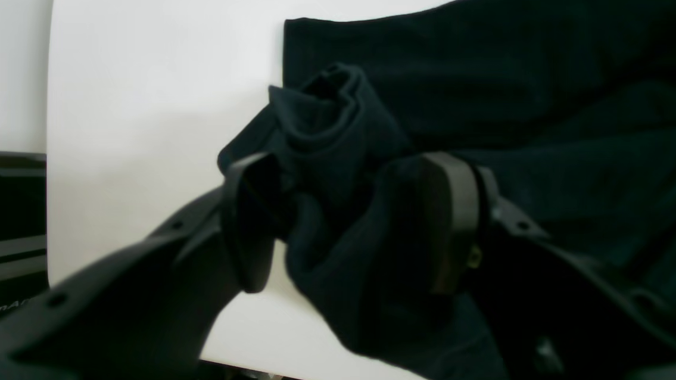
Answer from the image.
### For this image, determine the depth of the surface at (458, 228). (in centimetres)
8.2 cm, roughly.

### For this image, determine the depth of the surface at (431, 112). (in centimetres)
Around 16.3 cm.

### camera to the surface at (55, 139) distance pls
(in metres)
That's 0.276 m.

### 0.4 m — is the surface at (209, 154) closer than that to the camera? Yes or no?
yes

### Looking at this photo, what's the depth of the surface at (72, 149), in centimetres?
The camera is 27.2 cm from the surface at (72, 149).

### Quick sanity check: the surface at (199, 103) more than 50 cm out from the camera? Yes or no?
no

